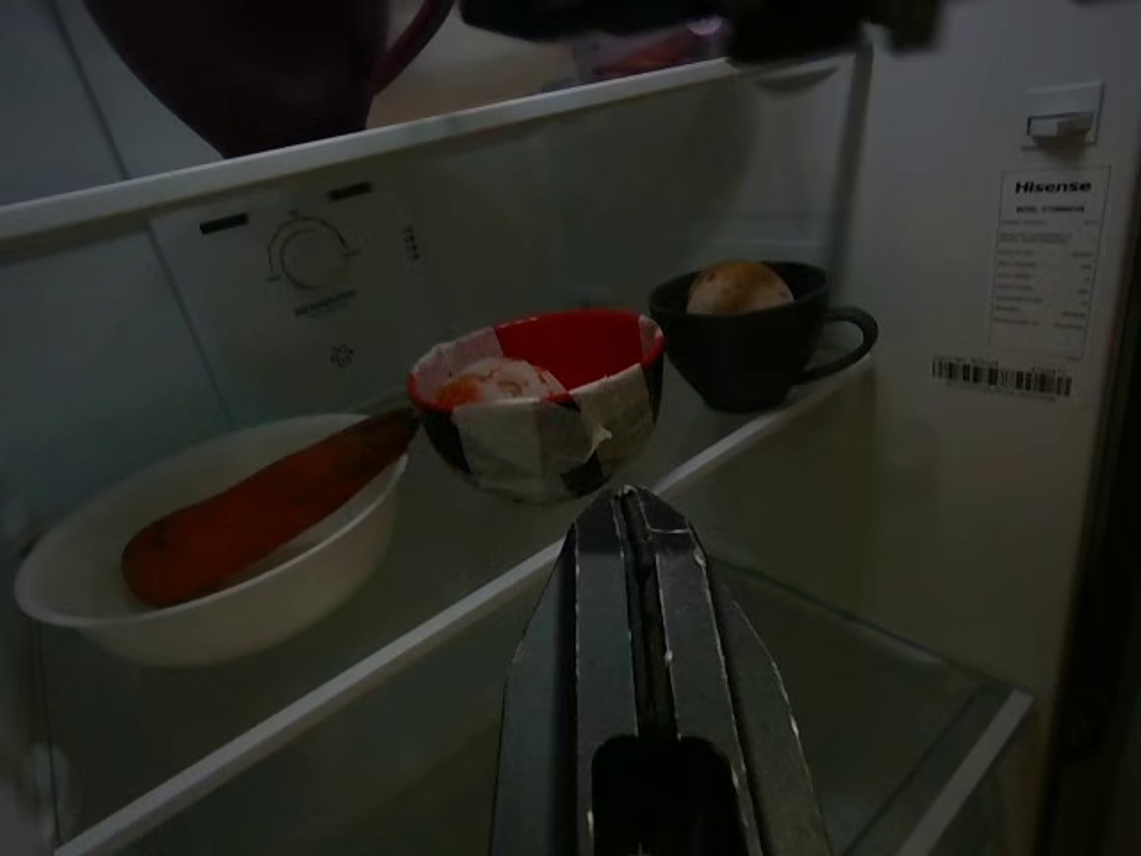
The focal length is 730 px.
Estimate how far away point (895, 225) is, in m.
0.399
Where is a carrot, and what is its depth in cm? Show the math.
Position in the image: (207, 543)
Edge pixels: (127, 583), (407, 446)
Size in the image = √((407 - 127)² + (583 - 446)²) = 312 px
True size ≈ 13.1 cm
Depth = focal length × true size / size in the image = 730 × 13.1 / 312 = 30.7 cm
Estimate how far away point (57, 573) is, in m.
0.292
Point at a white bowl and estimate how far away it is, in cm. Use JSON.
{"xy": [68, 584], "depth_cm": 29.1}
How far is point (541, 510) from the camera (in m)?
0.334
